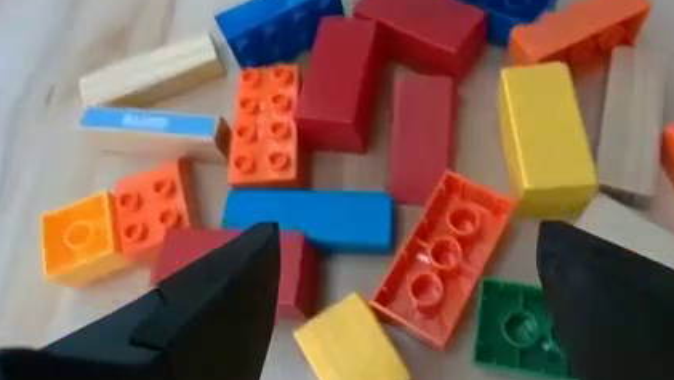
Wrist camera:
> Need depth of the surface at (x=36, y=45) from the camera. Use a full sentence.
The depth of the surface at (x=36, y=45) is 325 millimeters.
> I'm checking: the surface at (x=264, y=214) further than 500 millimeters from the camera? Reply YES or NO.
NO
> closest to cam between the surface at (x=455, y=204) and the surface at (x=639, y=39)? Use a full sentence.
The surface at (x=455, y=204) and the surface at (x=639, y=39) differ in depth, and the closer of them is the surface at (x=455, y=204).
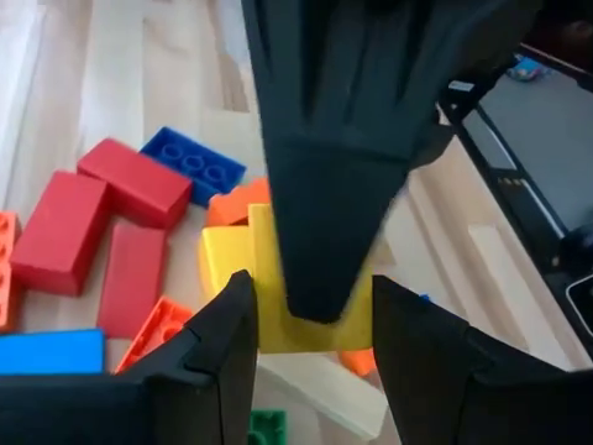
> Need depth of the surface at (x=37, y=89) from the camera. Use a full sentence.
The depth of the surface at (x=37, y=89) is 278 millimeters.
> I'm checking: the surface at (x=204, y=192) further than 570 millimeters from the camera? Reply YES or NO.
NO
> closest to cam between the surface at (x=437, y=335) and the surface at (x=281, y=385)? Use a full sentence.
The surface at (x=437, y=335) and the surface at (x=281, y=385) differ in depth, and the closer of them is the surface at (x=437, y=335).
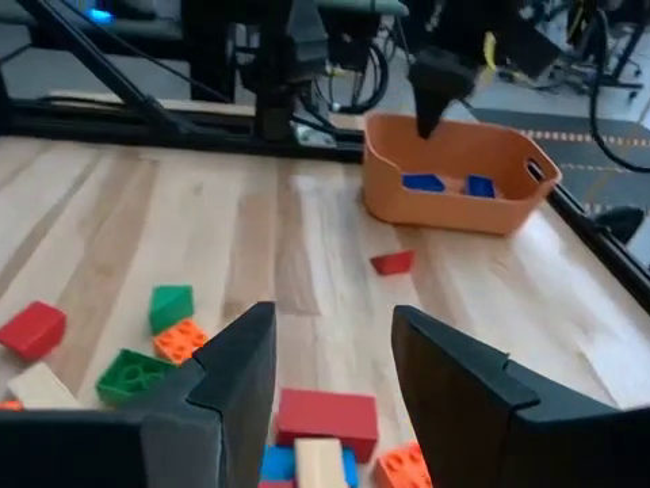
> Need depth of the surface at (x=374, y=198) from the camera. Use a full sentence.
The depth of the surface at (x=374, y=198) is 495 millimeters.
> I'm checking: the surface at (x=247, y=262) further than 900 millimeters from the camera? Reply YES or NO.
NO
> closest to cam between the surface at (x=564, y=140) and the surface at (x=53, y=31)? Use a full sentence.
The surface at (x=564, y=140) and the surface at (x=53, y=31) differ in depth, and the closer of them is the surface at (x=53, y=31).
